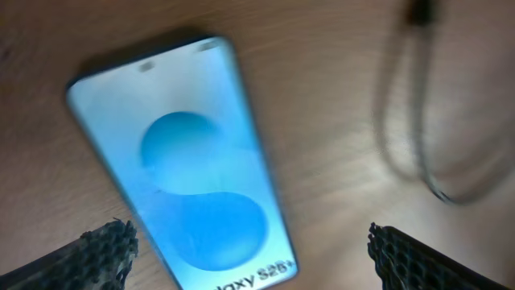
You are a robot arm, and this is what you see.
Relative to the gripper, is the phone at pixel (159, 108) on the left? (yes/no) Yes
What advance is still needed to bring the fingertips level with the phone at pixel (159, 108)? 45 mm
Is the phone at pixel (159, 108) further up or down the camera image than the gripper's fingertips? Up
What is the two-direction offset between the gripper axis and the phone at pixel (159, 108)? Left by 45 mm; up by 34 mm
